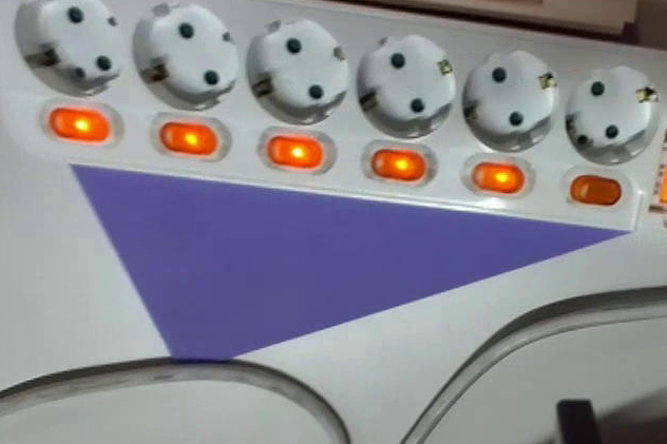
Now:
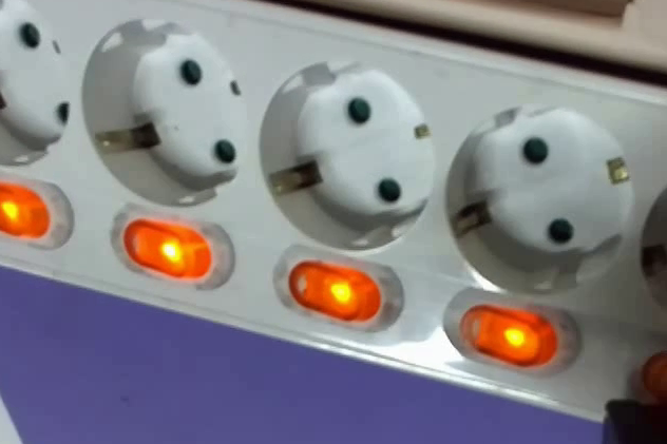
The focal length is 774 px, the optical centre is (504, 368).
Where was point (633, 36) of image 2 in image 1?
[548, 9]
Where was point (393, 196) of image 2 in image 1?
[419, 108]
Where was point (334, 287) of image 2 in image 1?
[397, 162]
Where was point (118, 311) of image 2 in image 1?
[223, 207]
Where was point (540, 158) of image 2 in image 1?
[502, 79]
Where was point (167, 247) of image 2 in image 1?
[295, 150]
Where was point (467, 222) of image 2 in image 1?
[468, 117]
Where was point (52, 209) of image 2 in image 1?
[218, 135]
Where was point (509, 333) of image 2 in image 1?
[498, 176]
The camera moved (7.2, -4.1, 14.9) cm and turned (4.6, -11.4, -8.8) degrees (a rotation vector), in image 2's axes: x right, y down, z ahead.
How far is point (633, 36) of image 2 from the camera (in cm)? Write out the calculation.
Match in image 1: (548, 9)
Lens distortion: small
With the camera's turn undone = (548, 9) rotated by (-4.6, 11.4, 8.8) degrees = (753, 93)
Shift in x = 753 − 633 = 120 px
Pixels from centre = 753 − 504 = 249 px
Depth = (focal length × move right − pixels from centre × move ahead) ÷ shift = (774 × 7.2 − 249 × 14.9) ÷ 120 = (5572.8 − 3710.1) ÷ 120 = 1862.7 ÷ 120 = 15.5 cm
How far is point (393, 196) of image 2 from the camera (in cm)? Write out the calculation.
Match in image 1: (419, 108)
Lens distortion: small
With the camera's turn undone = (419, 108) rotated by (-4.6, 11.4, 8.8) degrees = (608, 177)
Shift in x = 608 − 393 = 215 px
Pixels from centre = 608 − 504 = 104 px
Depth = (focal length × move right − pixels from centre × move ahead) ÷ shift = (774 × 7.2 − 104 × 14.9) ÷ 215 = (5572.8 − 1549.6) ÷ 215 = 4023.2 ÷ 215 = 18.7 cm
